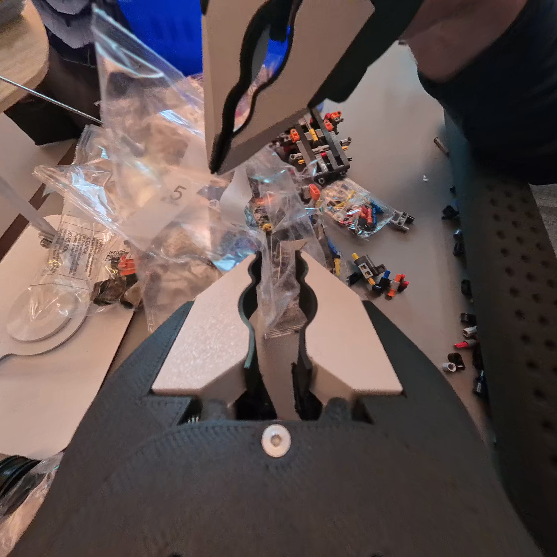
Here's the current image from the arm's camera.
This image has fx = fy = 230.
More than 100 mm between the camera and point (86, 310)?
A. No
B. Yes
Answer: B.
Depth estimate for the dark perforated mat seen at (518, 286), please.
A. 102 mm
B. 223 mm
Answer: B.
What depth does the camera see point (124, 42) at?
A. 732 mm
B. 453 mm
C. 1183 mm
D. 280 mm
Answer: D.
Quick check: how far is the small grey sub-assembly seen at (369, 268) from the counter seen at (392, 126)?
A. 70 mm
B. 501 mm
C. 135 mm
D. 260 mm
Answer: D.
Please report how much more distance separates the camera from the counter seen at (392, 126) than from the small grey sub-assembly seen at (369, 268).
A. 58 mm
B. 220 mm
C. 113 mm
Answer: C.
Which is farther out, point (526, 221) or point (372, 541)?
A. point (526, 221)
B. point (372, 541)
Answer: A.
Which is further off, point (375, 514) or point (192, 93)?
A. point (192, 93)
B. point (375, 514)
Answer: A.
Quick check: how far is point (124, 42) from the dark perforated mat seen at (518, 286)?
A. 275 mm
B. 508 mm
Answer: B.
